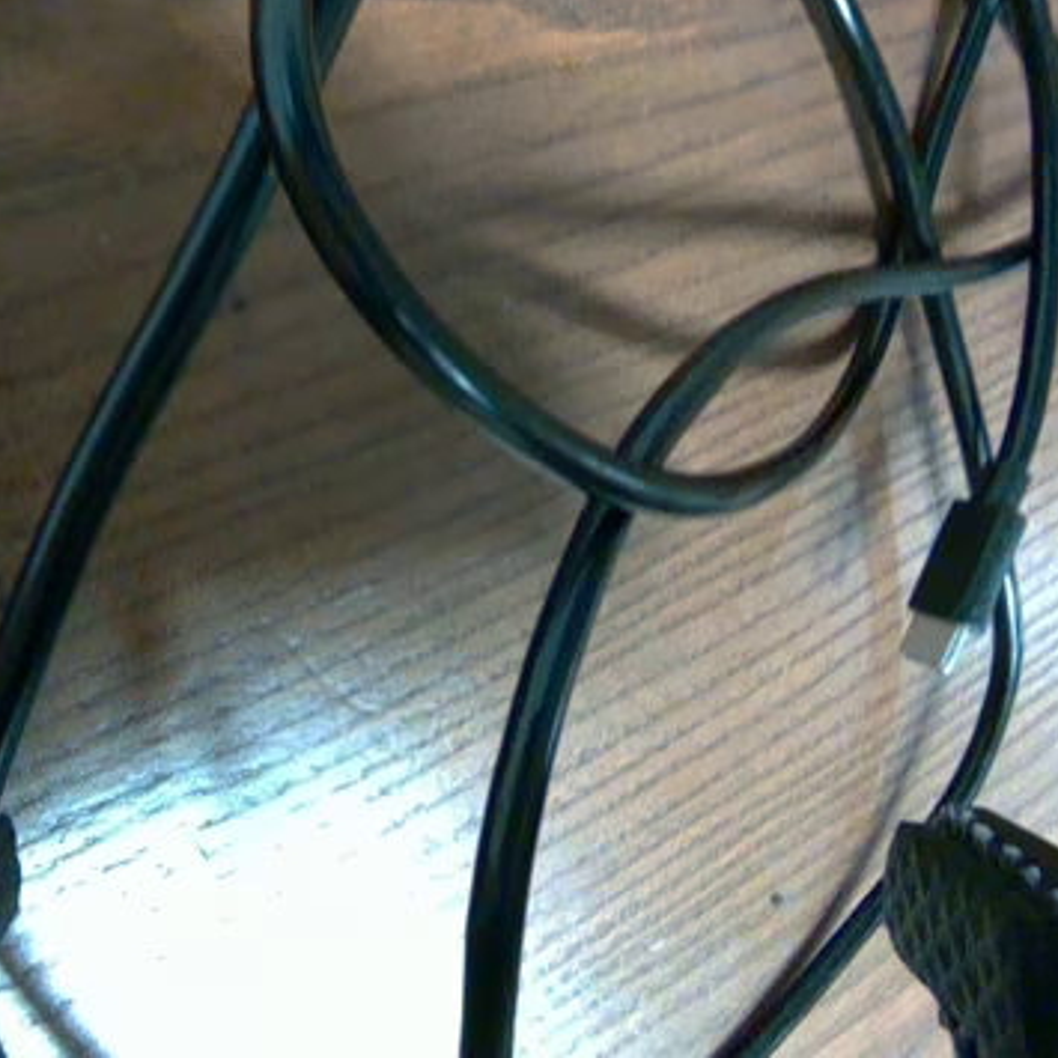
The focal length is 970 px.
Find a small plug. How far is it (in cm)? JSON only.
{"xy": [961, 582], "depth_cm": 14.7}
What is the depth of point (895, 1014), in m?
0.180
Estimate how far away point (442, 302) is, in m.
0.117
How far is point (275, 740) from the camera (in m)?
0.115
